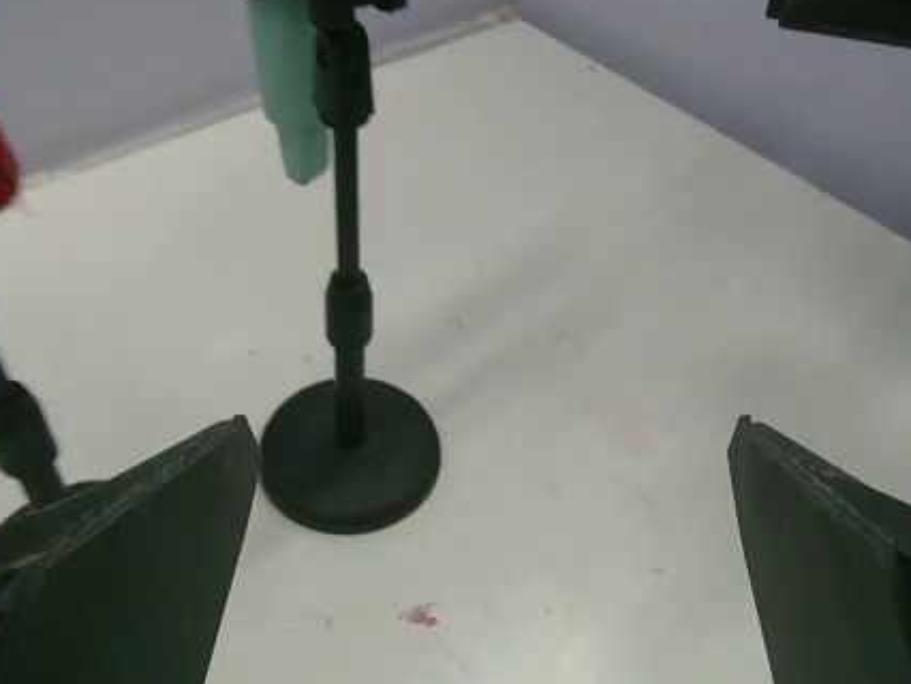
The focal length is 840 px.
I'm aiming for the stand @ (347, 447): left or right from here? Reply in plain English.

The stand @ (347, 447) lies to the gripper's left.

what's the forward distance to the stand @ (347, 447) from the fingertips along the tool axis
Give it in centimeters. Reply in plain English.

The axial distance from the jaws to the stand @ (347, 447) is 19.1 centimeters.

